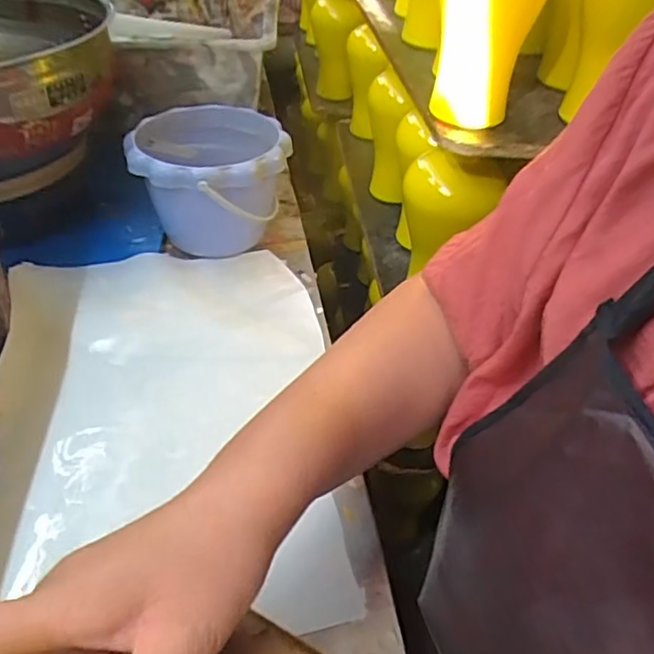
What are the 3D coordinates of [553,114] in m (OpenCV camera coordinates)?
(0.212, -0.199, 0.586)

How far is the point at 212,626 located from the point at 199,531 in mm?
36

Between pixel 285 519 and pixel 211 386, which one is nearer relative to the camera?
pixel 285 519

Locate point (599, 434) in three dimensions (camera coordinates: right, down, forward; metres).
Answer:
(0.094, 0.037, 0.215)

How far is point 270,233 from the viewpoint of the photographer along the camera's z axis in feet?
2.263

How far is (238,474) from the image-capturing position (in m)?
0.283

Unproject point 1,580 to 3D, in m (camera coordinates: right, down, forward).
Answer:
(-0.201, 0.156, 0.385)

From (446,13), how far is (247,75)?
1.183 feet

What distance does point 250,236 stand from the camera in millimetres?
659

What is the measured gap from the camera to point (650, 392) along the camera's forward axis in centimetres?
22.2

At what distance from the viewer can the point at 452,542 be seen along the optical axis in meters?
0.288

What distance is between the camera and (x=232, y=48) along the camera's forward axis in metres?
0.776

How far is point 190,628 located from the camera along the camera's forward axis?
0.749ft

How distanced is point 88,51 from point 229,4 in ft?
2.001

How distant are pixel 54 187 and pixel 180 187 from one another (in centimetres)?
16.2

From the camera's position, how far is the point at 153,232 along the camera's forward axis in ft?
2.238

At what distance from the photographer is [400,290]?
0.416 metres

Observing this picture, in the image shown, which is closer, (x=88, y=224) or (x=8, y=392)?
(x=8, y=392)

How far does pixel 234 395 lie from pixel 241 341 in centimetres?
6.4

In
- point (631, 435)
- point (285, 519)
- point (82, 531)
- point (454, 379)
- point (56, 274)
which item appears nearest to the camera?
point (631, 435)

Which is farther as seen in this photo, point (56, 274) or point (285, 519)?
point (56, 274)

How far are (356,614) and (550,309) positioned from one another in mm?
223

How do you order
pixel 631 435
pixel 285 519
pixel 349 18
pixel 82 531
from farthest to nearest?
1. pixel 349 18
2. pixel 82 531
3. pixel 285 519
4. pixel 631 435
